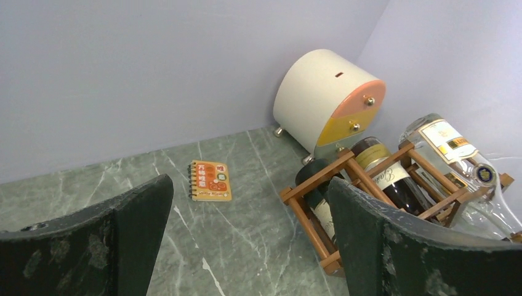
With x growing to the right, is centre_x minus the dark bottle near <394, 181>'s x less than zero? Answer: yes
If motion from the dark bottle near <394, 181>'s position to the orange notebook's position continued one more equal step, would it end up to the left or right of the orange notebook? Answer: left
